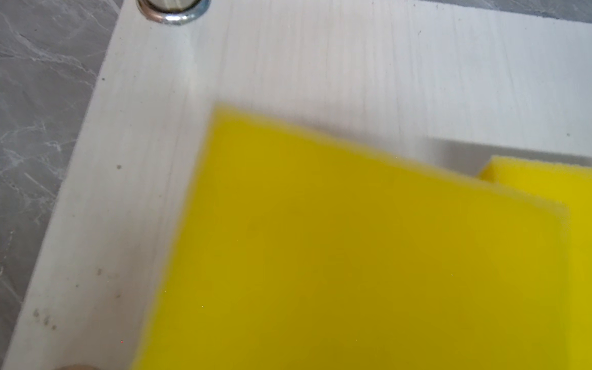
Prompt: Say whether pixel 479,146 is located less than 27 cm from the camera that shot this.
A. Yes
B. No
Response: A

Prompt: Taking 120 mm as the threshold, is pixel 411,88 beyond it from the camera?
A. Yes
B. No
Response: A

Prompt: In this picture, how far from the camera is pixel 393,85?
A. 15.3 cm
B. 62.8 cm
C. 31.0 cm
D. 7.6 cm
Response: A

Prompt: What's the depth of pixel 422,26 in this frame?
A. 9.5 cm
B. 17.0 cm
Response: B

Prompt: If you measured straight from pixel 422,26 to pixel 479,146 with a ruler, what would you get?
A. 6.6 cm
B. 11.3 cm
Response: A

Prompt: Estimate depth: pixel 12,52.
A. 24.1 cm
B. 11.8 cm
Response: A

